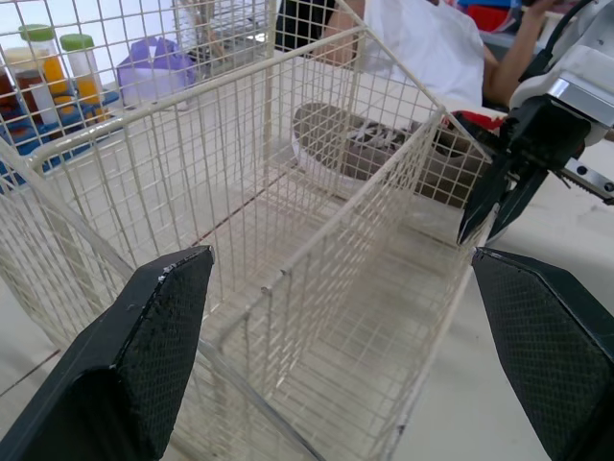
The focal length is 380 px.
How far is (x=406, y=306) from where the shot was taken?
12.29 inches

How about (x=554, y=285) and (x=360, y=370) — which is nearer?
(x=554, y=285)

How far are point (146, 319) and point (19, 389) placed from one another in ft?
0.82

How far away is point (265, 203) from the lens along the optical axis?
15.23 inches

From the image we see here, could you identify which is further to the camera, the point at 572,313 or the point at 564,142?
the point at 564,142

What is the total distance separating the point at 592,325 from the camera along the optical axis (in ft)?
0.20

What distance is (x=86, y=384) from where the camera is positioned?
0.05 m

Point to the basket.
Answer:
(318, 249)

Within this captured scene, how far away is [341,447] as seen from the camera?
224mm

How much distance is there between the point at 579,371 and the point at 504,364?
0.082ft

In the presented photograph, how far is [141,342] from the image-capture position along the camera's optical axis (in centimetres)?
6.1

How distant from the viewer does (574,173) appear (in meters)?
0.23

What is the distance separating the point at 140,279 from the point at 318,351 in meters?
0.22

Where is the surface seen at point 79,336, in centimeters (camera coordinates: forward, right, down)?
(6.3, -3.9, 1.8)

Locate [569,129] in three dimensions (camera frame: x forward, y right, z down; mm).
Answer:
(210, 147, -57)

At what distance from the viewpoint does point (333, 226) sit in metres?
0.18

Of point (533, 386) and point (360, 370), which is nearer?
point (533, 386)

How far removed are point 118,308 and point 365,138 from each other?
36.8cm
